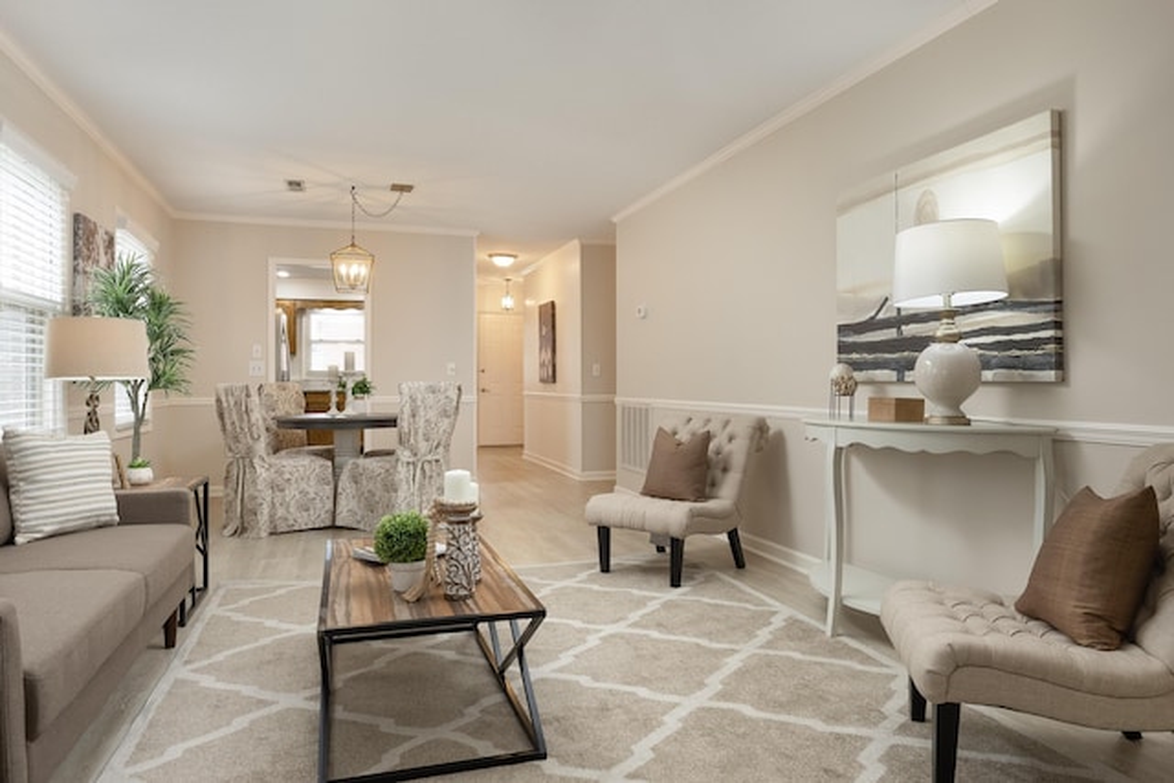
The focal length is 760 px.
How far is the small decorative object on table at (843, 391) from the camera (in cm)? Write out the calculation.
Edges: (842, 362), (841, 419)
Physical size ≈ 26.2 cm
Size in pixels = √((842 - 841)² + (419 - 362)²) = 57 px
Distance = focal length × physical size / size in pixels = 760 × 26.2 / 57 = 349.3 cm
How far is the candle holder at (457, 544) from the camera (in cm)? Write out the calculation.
Edges: (456, 501), (458, 600)
Physical size ≈ 29.7 cm
Size in pixels = √((458 - 456)² + (600 - 501)²) = 99 px
Distance = focal length × physical size / size in pixels = 760 × 29.7 / 99 = 228.0 cm
